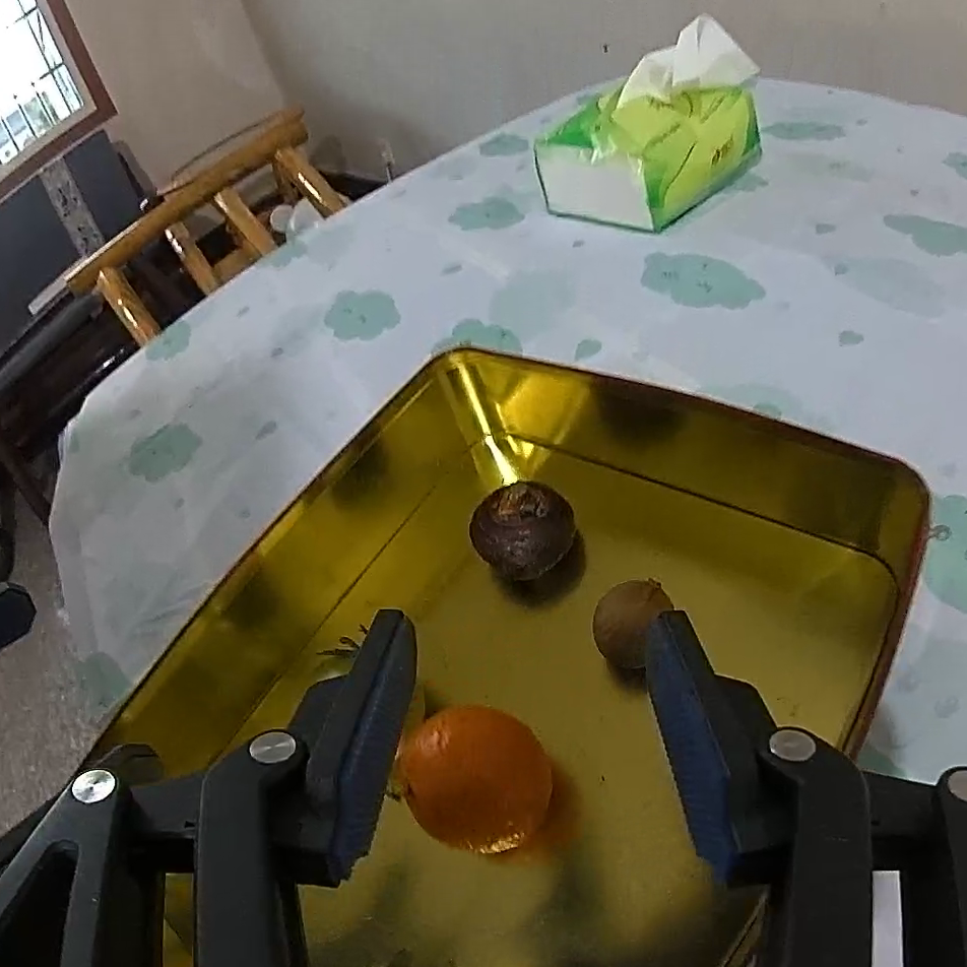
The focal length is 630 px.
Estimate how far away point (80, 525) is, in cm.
30.9
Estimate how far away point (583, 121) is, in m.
0.347
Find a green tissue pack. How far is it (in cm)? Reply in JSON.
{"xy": [649, 156], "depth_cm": 31.5}
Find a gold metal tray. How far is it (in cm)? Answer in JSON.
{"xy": [796, 477], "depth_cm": 17.2}
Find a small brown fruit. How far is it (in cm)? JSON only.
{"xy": [623, 624], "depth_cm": 17.0}
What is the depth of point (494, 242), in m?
0.387
